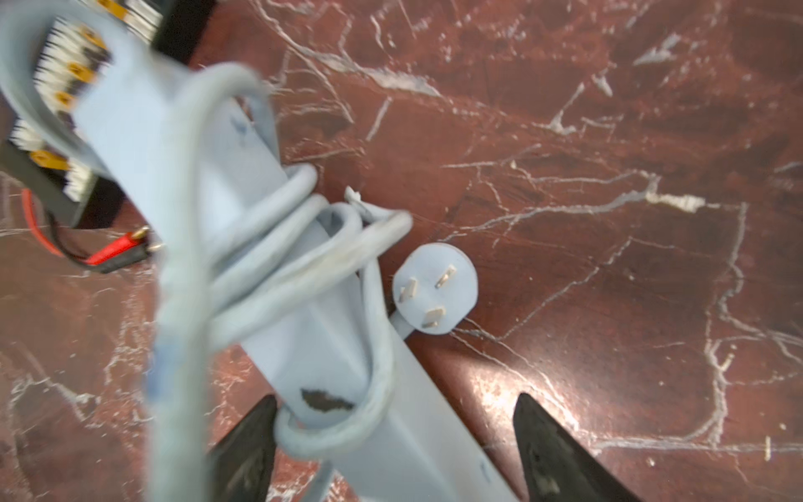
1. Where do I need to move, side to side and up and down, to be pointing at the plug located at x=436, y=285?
Right 0.019 m, up 0.014 m.
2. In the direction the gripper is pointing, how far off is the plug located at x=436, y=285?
About 0.049 m.
